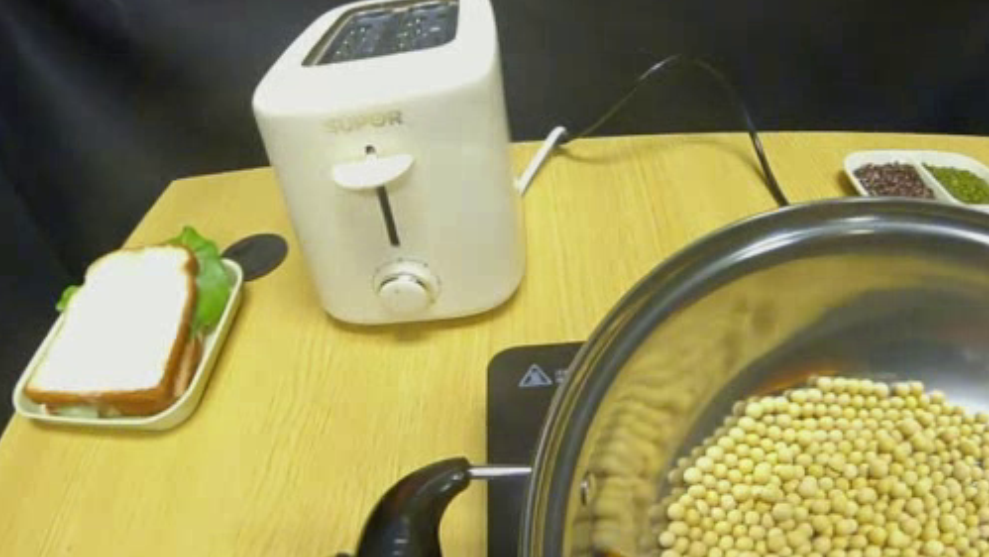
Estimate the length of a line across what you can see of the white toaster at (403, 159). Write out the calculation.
True span ≈ 10.9 cm
Opposite edges: (279, 177), (510, 144)
Span in the image = sqrt((510 - 279)^2 + (177 - 144)^2) = 233 px
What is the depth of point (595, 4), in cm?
48.8
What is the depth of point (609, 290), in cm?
36.3
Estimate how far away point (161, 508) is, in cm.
26.0
